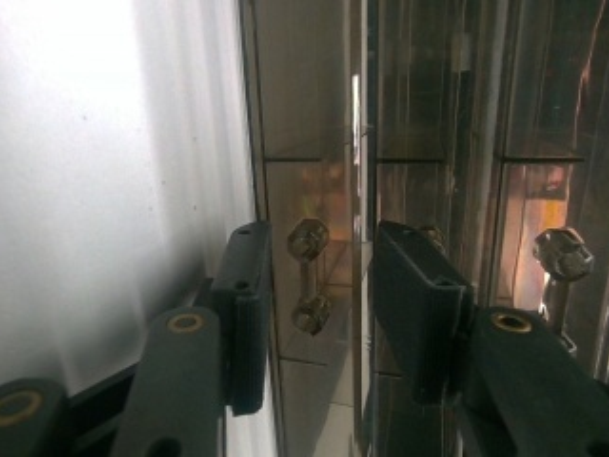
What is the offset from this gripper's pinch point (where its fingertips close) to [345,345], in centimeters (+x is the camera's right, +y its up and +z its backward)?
(1.0, -2.9, -1.3)

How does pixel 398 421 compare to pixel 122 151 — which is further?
pixel 398 421

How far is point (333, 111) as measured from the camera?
0.322ft

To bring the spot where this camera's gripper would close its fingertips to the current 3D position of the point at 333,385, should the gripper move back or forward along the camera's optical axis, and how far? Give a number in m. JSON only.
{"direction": "forward", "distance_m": 0.024}

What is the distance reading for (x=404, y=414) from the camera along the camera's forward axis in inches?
5.21

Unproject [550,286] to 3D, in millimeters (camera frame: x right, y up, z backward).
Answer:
(56, -13, -97)

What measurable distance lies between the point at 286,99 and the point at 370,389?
0.091 meters

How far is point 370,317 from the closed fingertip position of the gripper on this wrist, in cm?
2.5

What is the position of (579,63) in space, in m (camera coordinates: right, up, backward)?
(0.064, 0.039, -0.100)

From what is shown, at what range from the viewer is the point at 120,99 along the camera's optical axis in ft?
0.238

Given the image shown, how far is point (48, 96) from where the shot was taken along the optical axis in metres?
0.058

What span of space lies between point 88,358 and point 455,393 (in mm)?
62

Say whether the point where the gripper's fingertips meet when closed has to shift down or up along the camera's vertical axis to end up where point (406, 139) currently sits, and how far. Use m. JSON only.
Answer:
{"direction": "up", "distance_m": 0.029}

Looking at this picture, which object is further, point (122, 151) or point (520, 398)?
point (122, 151)

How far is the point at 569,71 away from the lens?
0.101 meters

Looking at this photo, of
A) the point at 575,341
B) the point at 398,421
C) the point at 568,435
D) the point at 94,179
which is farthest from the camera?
the point at 398,421

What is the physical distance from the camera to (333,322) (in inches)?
4.81

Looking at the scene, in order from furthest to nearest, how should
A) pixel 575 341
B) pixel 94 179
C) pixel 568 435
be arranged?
pixel 575 341
pixel 94 179
pixel 568 435

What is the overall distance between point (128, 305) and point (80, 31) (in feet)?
0.159

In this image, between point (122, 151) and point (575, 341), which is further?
point (575, 341)

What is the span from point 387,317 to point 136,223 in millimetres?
56

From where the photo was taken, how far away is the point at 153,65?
8.1 centimetres

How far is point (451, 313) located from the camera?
73mm

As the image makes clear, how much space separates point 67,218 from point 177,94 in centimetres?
4.0

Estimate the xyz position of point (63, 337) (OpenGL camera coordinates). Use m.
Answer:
(-0.038, -0.017, -0.063)

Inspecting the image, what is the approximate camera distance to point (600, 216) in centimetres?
10.8

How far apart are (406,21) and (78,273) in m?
0.094
